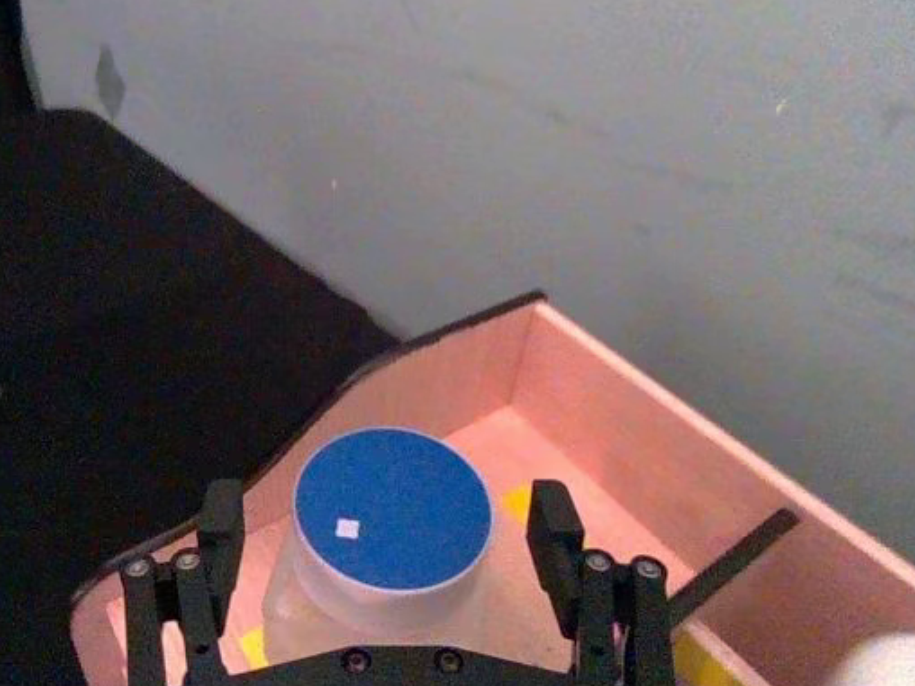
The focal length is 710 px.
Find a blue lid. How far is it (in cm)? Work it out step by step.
Pixel: (391, 506)
Edges: (392, 429), (392, 589)
Apparent span = 589 - 429 = 160 px
Real span ≈ 3.2 cm
Distance = focal length · real span / apparent span = 710 · 3.2 / 160 = 14.2 cm
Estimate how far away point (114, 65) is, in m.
0.669
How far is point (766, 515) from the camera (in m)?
0.209
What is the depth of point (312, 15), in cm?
42.3
